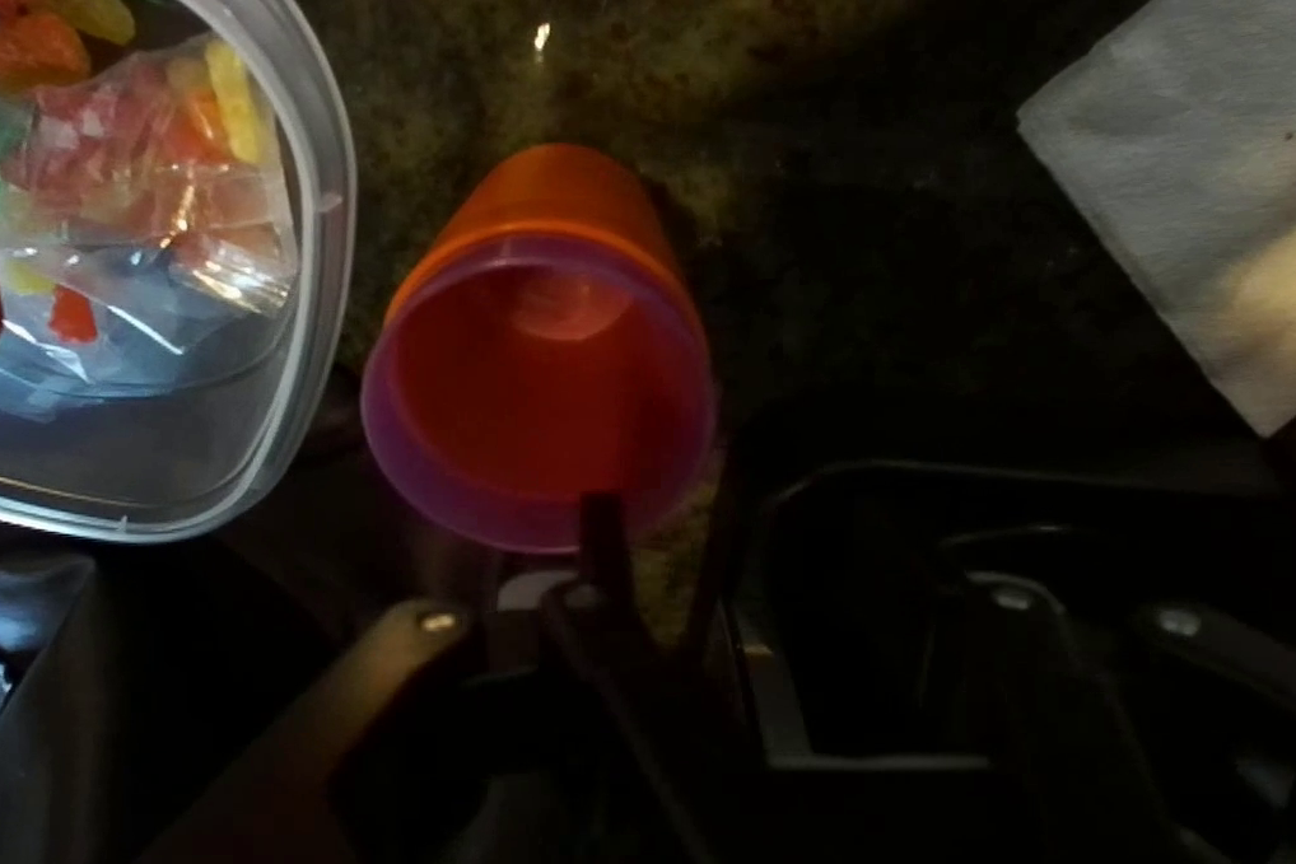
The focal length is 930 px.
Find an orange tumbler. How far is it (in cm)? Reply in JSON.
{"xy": [560, 192], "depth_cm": 21.8}
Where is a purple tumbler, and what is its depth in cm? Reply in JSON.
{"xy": [540, 395], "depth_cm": 26.3}
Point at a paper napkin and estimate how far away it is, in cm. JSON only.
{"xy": [1182, 153], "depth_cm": 26.1}
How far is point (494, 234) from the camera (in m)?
0.192
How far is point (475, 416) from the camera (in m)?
0.246
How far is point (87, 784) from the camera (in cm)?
27.8
